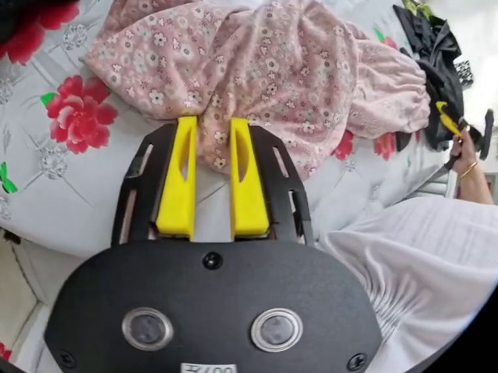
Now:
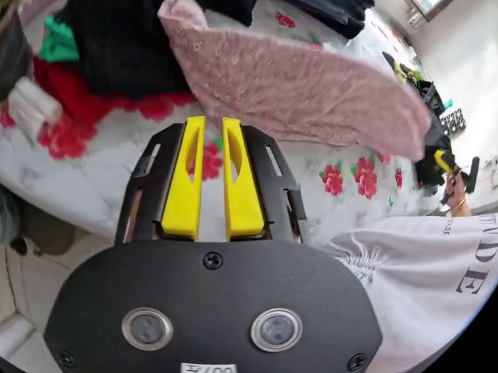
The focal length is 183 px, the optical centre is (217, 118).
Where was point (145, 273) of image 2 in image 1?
on the gripper
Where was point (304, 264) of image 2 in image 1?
on the gripper
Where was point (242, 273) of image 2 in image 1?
on the gripper
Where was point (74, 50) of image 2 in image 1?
out of view
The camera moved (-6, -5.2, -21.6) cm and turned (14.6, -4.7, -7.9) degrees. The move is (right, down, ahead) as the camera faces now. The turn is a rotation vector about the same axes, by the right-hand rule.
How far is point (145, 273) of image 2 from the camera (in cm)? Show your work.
In image 1: it moves with the camera, so can't triangulate
Depth ≈ 4.0 cm
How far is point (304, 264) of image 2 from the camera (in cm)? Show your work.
In image 1: it moves with the camera, so can't triangulate
Depth ≈ 4.3 cm
